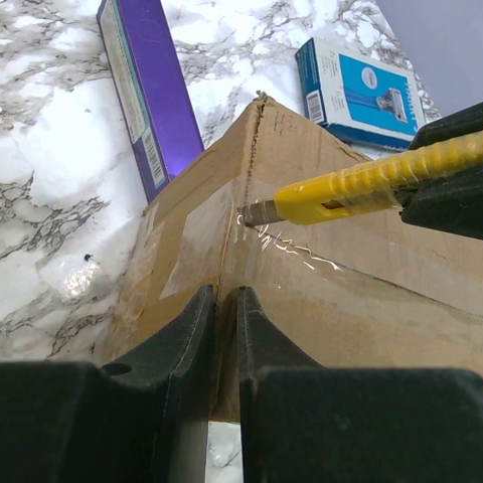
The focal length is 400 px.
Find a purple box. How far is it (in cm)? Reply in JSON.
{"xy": [136, 35], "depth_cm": 31.2}
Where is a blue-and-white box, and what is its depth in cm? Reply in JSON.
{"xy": [362, 98], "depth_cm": 48.6}
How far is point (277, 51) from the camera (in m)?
0.47
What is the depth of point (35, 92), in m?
0.31
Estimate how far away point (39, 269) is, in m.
0.28
